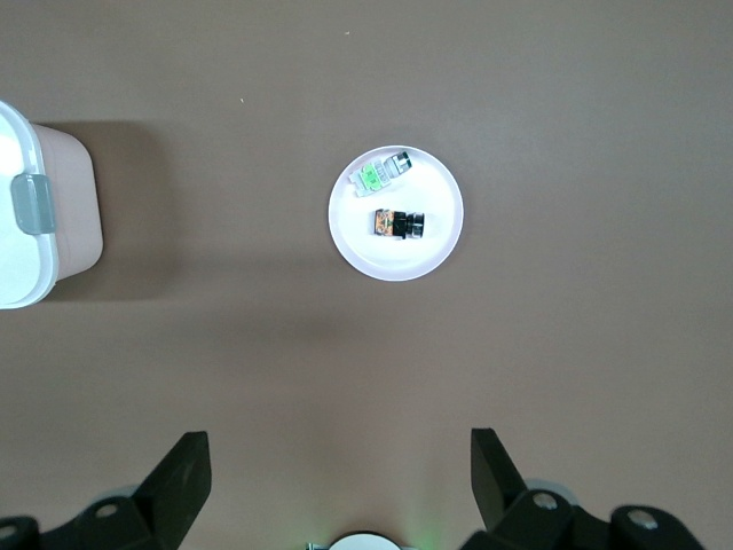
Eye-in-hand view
* **the plate seen at 426,189 z-depth:** 24.2 inches
* **the plate seen at 426,189 width, estimated:** 7.2 inches
